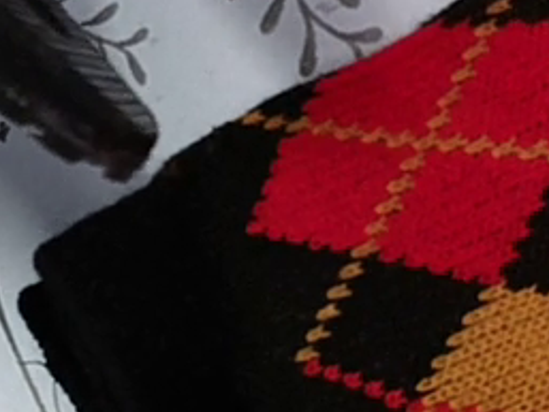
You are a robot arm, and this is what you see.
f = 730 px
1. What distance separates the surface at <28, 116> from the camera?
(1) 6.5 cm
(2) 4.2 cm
1
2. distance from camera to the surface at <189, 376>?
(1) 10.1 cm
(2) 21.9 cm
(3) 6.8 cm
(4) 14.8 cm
1
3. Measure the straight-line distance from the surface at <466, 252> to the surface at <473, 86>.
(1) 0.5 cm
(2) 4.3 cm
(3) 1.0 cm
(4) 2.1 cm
4
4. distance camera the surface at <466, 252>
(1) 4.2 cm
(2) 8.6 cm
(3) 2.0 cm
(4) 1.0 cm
2
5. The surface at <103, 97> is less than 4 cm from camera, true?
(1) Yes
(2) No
2
